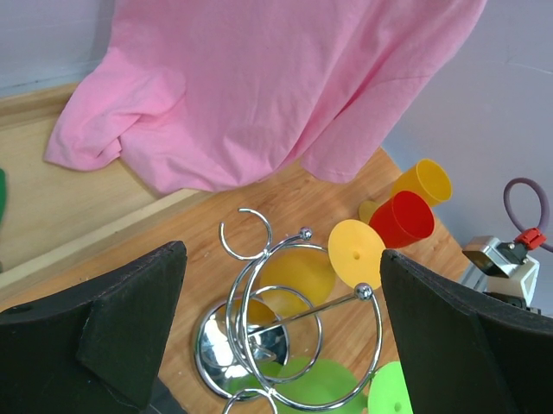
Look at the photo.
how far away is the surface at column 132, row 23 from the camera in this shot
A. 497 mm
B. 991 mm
A

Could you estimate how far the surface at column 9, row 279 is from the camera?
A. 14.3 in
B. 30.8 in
A

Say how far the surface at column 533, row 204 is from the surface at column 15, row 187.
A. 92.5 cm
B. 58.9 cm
A

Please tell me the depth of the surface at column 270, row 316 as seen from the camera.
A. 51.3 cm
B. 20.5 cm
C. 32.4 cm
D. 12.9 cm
A

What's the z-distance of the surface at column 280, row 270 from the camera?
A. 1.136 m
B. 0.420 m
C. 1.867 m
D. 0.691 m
B

